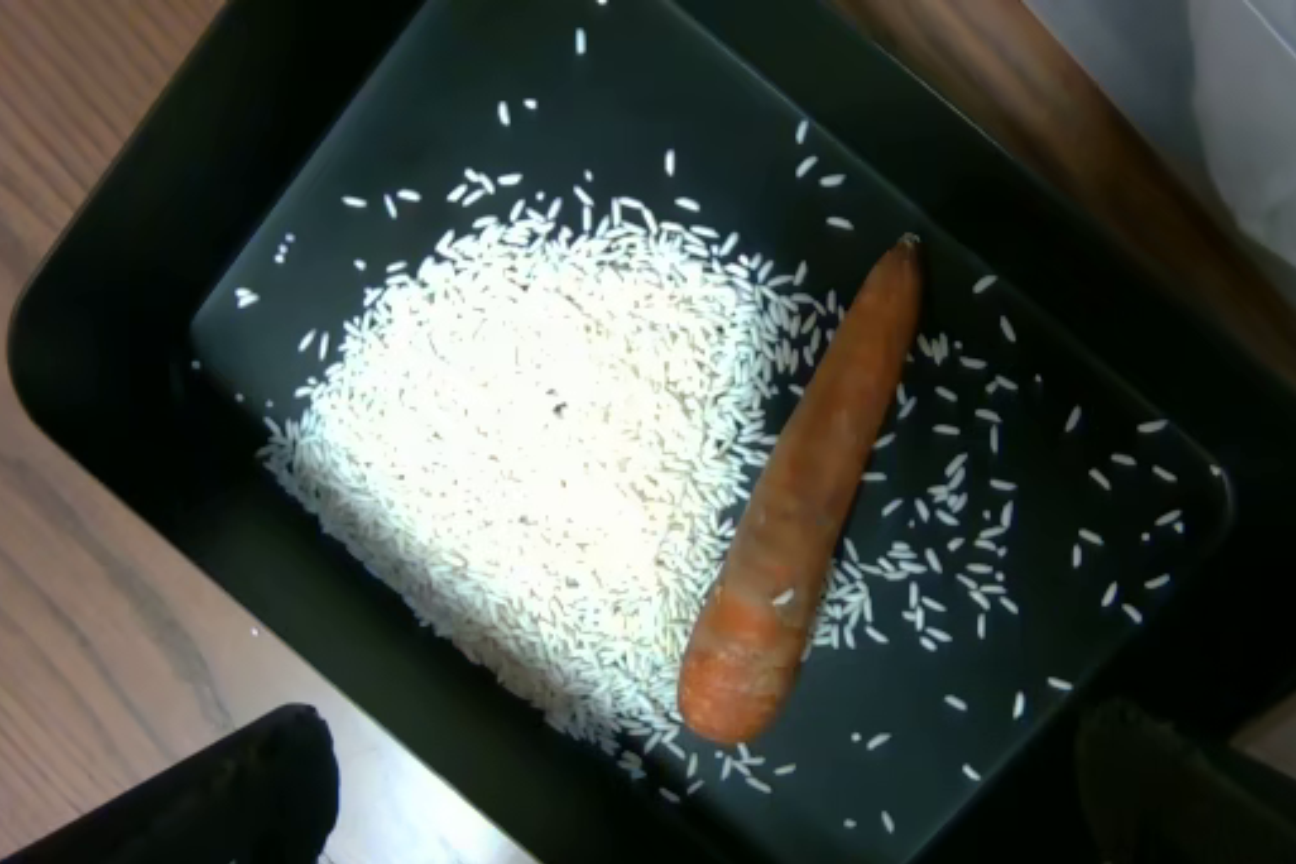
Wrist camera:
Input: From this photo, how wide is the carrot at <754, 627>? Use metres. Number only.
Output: 0.022
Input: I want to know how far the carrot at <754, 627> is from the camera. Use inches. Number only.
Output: 7.7
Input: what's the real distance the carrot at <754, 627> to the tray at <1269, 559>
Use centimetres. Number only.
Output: 12.6
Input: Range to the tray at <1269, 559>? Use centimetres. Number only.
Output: 19.6
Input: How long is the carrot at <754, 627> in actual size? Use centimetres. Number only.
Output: 12.3
